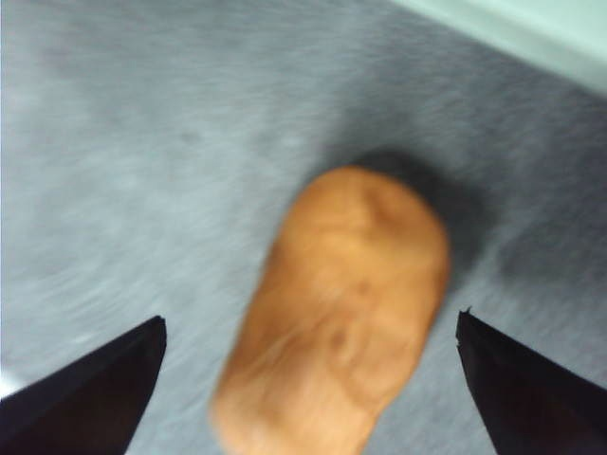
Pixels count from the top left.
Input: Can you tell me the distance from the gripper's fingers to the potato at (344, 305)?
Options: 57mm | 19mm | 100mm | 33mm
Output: 19mm
